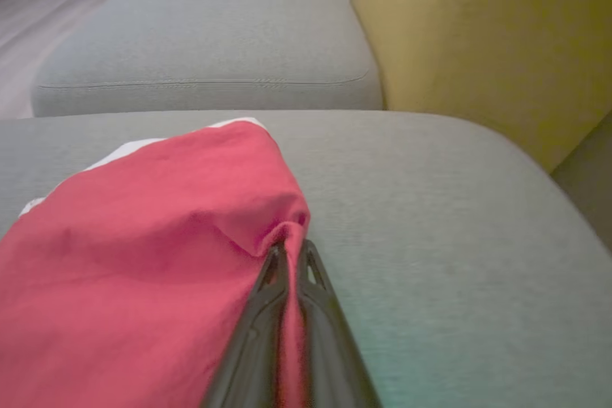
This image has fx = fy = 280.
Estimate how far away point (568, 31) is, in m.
0.288
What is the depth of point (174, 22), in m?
0.473
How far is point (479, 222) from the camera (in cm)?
20.7
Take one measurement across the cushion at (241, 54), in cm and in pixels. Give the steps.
Real size ≈ 54.0 cm
Endpoints: (48, 58), (371, 52)
Apparent size = √((371 − 48)² + (58 − 52)²) = 323 px
